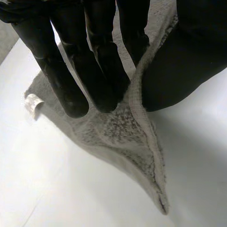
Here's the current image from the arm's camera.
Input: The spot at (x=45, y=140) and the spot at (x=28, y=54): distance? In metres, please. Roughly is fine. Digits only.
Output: 0.34
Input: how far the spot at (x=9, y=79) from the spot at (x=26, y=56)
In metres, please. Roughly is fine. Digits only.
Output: 0.08
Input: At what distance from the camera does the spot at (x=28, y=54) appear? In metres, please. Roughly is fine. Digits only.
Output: 0.56
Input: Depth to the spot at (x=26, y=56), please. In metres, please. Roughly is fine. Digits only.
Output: 0.57
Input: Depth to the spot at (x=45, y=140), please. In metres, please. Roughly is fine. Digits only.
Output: 0.33
